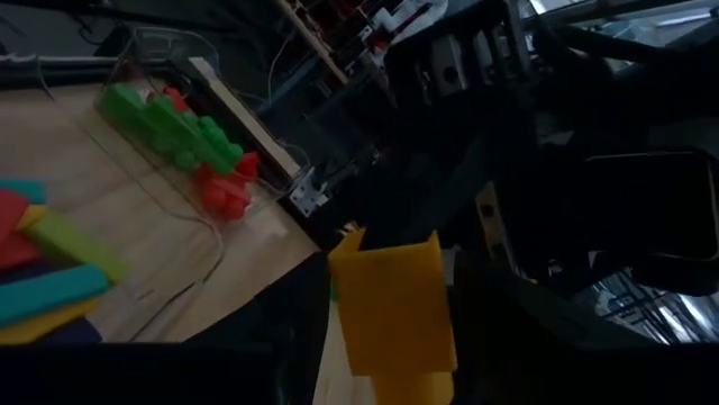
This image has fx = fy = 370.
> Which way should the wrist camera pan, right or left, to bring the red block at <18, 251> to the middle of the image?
left
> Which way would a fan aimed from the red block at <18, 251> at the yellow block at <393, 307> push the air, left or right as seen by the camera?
right
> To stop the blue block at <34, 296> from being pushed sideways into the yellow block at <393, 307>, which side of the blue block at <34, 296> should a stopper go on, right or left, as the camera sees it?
right
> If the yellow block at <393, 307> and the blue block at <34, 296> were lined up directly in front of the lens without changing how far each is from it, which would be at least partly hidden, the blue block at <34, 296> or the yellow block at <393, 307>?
the blue block
